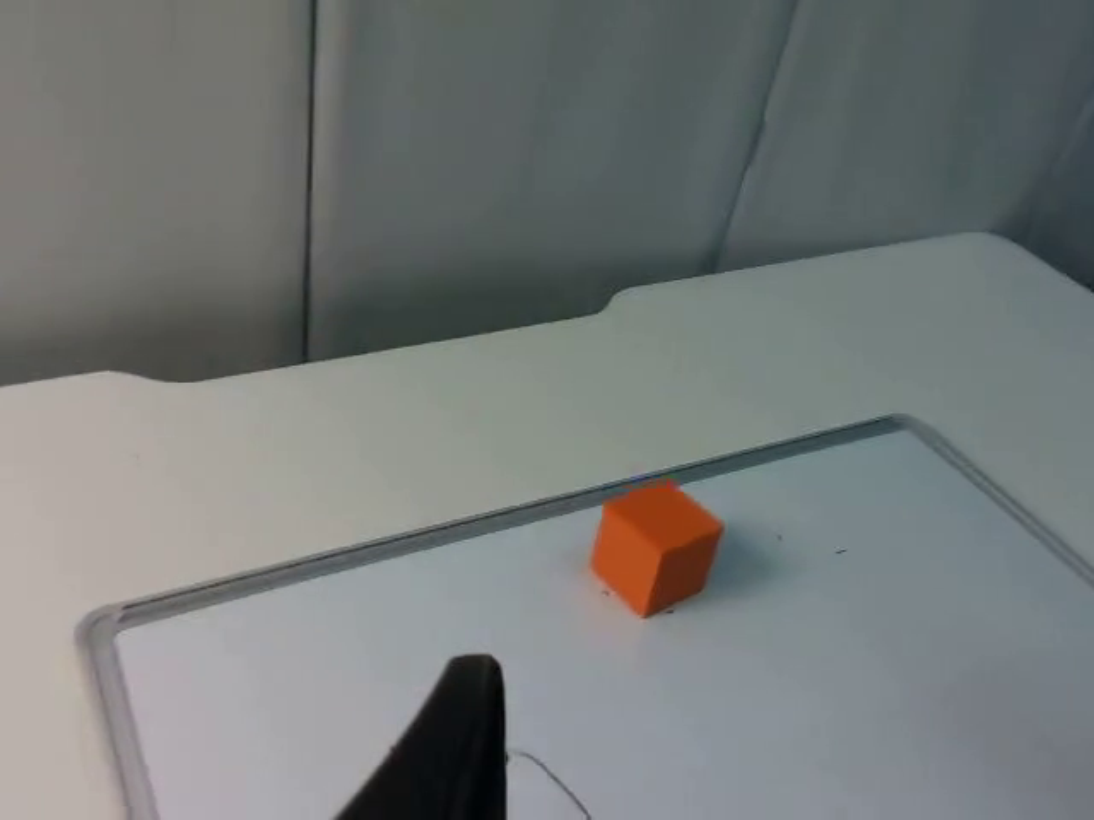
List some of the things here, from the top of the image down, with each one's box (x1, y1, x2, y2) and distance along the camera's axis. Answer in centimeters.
1. whiteboard: [84, 419, 1094, 820]; 61.3 cm
2. orange cube: [591, 482, 723, 617]; 56.2 cm

